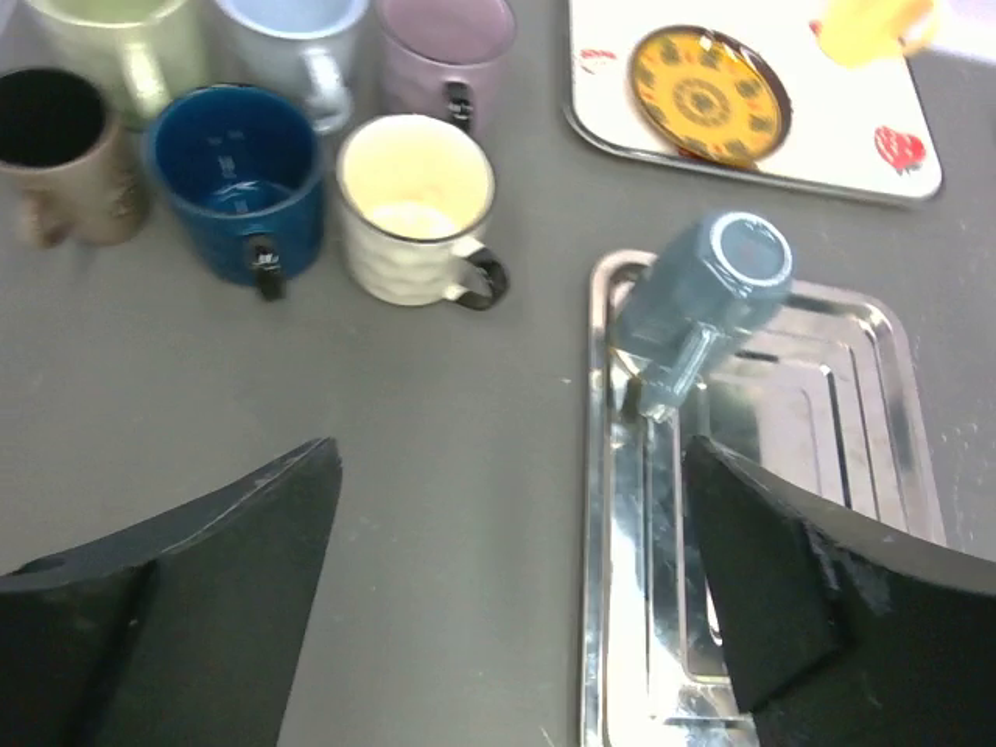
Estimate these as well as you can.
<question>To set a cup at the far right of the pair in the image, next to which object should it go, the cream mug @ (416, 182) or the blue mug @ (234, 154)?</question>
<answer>the cream mug</answer>
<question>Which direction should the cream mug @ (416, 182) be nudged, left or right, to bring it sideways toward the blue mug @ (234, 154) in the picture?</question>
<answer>left</answer>
